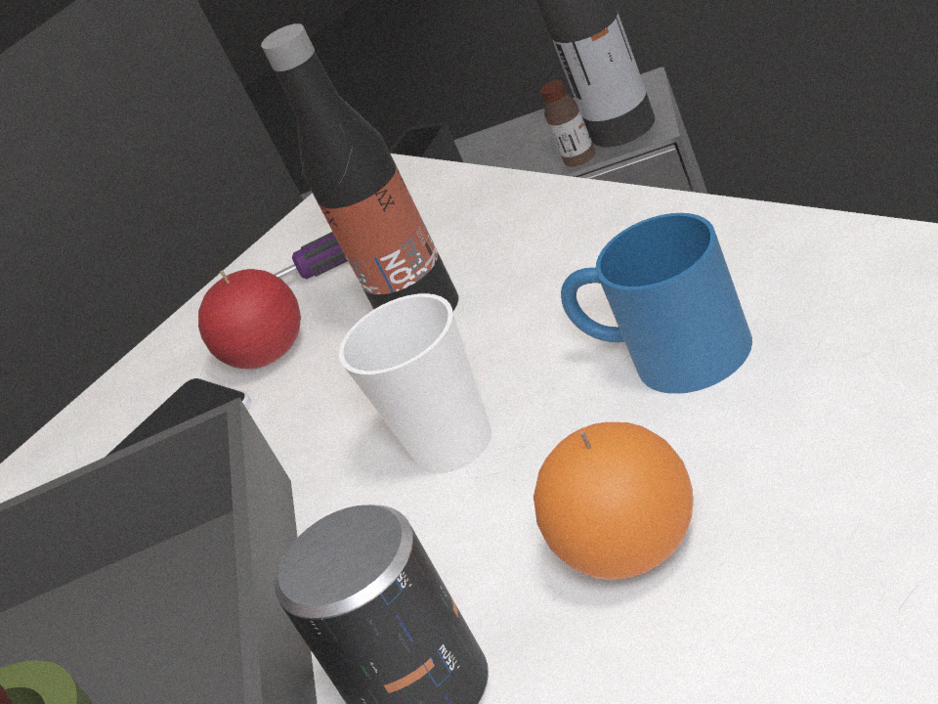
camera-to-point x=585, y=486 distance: 0.755 m
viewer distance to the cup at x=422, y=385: 0.878 m
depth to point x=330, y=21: 3.861 m
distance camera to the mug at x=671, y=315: 0.864 m
